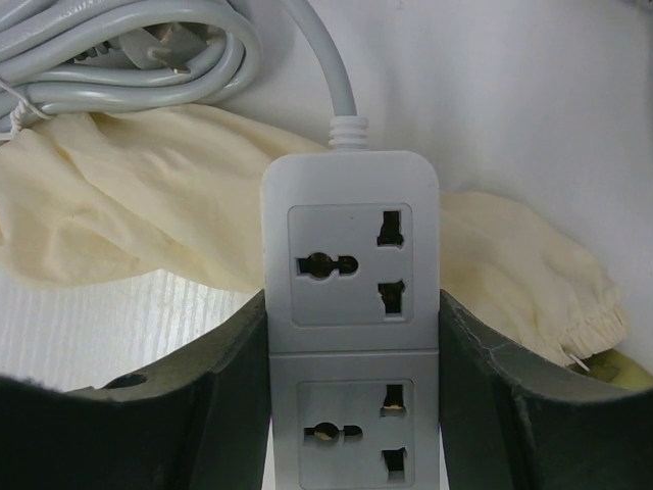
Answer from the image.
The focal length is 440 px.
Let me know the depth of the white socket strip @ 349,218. 11.8 cm
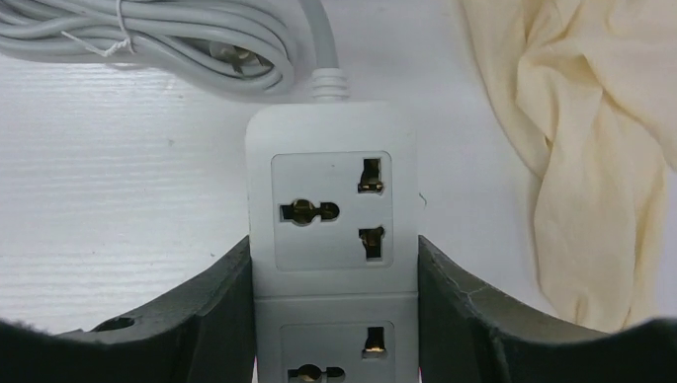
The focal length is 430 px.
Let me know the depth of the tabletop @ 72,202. 23.8 cm
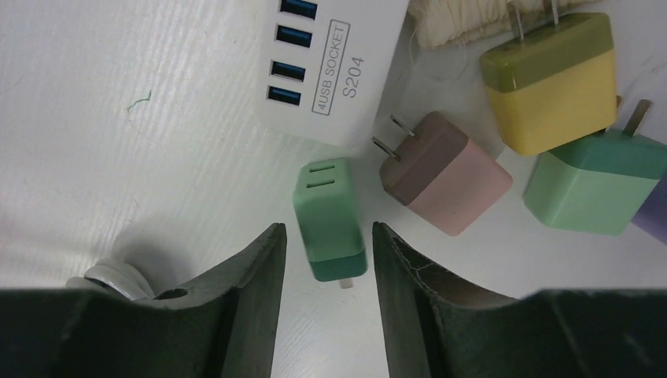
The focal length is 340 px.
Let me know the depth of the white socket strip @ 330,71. 12.5 cm
